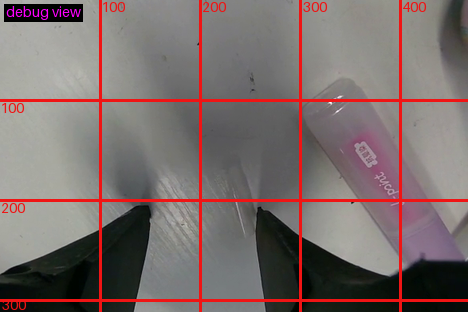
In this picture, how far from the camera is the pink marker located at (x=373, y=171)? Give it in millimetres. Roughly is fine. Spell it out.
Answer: one hundred twenty-six millimetres
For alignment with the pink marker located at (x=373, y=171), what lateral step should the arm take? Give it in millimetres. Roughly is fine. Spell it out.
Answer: right seventy-one millimetres
